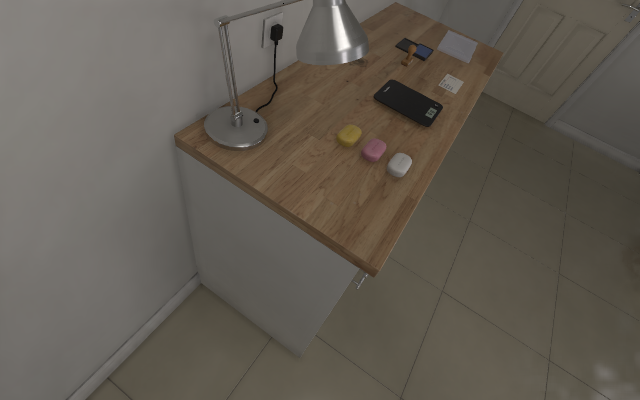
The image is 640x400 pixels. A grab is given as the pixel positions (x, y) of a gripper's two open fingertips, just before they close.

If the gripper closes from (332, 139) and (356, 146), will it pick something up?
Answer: Yes

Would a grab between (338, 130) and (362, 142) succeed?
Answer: Yes

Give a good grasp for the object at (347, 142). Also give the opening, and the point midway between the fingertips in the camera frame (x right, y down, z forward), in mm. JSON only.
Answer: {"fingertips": [[337, 132], [358, 144]], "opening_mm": 75, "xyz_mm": [83, -182, 979]}

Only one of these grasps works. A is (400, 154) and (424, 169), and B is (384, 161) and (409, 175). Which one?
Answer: B

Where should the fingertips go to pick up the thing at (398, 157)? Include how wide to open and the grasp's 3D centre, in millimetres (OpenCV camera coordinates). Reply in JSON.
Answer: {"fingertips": [[386, 160], [410, 173]], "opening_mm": 75, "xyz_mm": [225, -94, 948]}

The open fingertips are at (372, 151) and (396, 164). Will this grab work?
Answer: No

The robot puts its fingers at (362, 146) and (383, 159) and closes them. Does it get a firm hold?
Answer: Yes

